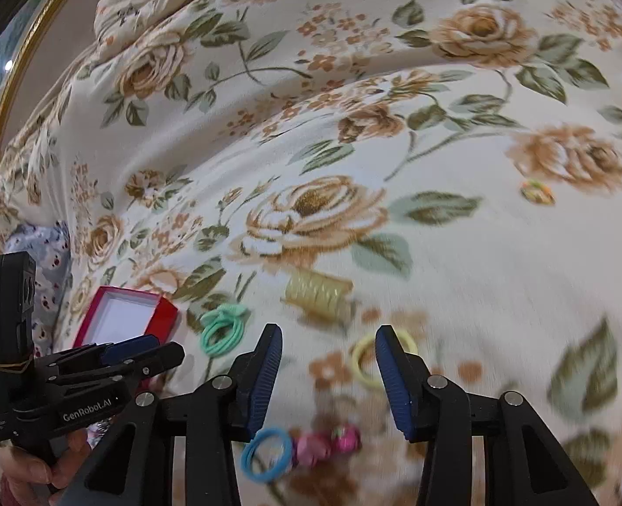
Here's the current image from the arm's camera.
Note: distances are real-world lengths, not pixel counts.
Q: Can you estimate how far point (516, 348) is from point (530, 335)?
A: 11 mm.
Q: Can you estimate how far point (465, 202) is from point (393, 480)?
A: 196 mm.
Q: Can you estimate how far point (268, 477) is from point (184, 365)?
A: 138 mm.
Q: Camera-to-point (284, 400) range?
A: 157 mm.
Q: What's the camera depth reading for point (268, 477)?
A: 117 mm.
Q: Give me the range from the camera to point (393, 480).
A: 98 mm.
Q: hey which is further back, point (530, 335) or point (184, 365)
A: Point (184, 365).
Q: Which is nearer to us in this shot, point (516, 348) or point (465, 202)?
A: Point (516, 348).
